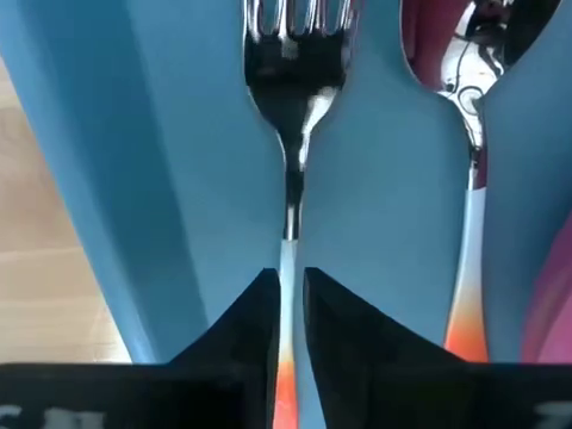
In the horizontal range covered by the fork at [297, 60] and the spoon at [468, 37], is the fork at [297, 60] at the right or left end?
Left.

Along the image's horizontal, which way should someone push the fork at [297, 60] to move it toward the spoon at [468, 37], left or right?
Right.

